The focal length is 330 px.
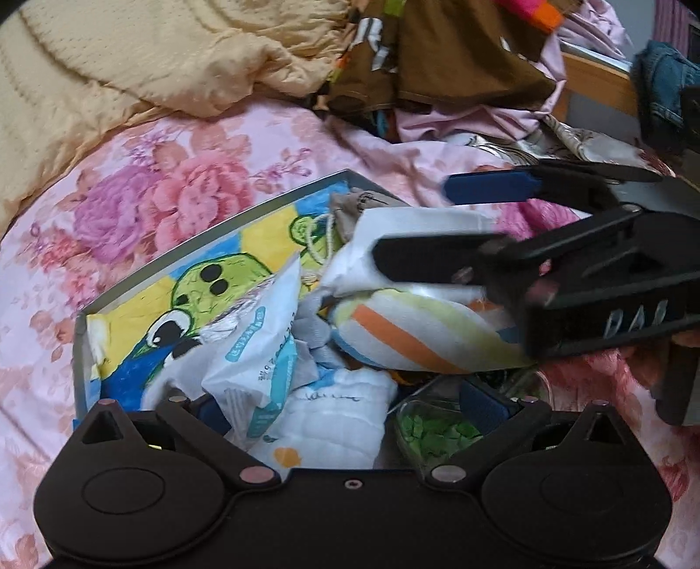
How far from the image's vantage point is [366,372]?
16.8cm

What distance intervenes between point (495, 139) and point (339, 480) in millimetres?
419

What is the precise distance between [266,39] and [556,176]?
422 millimetres

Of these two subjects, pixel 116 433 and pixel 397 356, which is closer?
pixel 116 433

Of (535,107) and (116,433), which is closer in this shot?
(116,433)

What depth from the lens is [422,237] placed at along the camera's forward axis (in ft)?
0.350

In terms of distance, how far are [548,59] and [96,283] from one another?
2.077 feet

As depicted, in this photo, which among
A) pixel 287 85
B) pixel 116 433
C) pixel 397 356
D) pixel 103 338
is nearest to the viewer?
pixel 116 433

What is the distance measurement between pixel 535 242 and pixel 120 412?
0.132 meters

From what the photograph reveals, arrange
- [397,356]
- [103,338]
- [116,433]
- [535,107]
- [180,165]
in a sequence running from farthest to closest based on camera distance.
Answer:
[180,165]
[535,107]
[103,338]
[397,356]
[116,433]

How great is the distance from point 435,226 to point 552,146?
0.275 m

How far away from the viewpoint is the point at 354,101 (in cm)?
38.2

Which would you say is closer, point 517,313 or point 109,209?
point 517,313

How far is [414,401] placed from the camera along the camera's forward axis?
0.167 meters

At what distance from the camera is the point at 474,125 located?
0.345m

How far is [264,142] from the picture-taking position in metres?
0.400

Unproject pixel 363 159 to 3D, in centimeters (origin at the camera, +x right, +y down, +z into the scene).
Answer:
(1.3, -19.4, 41.4)

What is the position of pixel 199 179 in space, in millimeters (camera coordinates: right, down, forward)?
(-190, -150, 351)

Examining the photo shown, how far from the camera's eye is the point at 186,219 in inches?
13.37

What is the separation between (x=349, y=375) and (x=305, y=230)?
0.212 meters

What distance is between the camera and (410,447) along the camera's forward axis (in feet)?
0.528

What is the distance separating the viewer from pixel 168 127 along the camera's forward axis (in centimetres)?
35.1

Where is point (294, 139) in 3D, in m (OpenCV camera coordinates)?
(-0.084, -0.231, 0.420)
